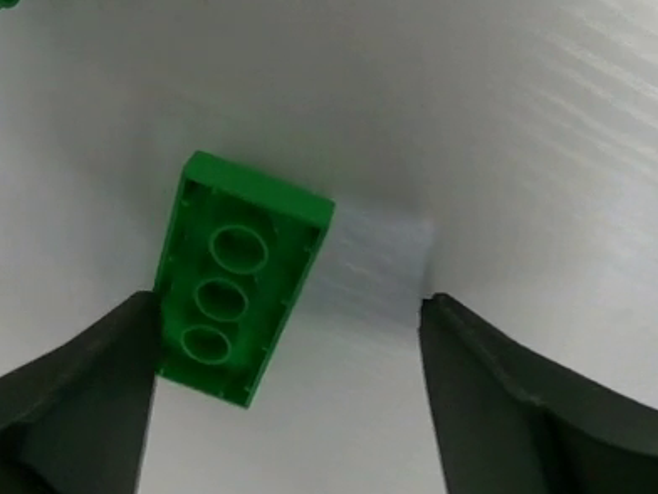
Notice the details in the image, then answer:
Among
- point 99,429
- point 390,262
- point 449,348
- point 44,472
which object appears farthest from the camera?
point 390,262

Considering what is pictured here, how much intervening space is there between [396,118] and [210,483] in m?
0.14

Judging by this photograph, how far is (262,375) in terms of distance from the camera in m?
0.17

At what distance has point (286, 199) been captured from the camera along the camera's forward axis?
5.38 inches

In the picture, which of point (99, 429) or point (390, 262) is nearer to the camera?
point (99, 429)

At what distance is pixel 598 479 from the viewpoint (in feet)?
0.21

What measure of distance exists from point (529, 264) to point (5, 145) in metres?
0.12

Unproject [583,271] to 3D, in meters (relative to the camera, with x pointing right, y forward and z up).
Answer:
(0.054, 0.144, -0.005)

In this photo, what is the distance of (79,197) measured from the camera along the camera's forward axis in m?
0.15

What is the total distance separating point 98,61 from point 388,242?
7.2 cm

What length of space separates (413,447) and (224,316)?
0.229ft

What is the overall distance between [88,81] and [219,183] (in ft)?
0.12

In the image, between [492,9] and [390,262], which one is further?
[390,262]

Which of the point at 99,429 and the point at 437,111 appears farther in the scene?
the point at 437,111

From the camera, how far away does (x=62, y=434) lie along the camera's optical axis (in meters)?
0.09

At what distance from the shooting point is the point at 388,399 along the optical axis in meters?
0.18

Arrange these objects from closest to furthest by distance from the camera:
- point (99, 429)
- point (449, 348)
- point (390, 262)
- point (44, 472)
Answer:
point (44, 472) → point (99, 429) → point (449, 348) → point (390, 262)

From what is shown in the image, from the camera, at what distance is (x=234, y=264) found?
0.14 m

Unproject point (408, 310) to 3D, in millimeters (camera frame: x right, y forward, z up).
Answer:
(19, 158, -15)

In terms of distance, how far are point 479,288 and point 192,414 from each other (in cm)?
9.4

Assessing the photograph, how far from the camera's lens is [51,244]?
163 mm

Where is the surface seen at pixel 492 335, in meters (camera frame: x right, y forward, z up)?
(0.028, 0.116, -0.015)

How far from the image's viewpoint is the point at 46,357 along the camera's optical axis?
103 millimetres
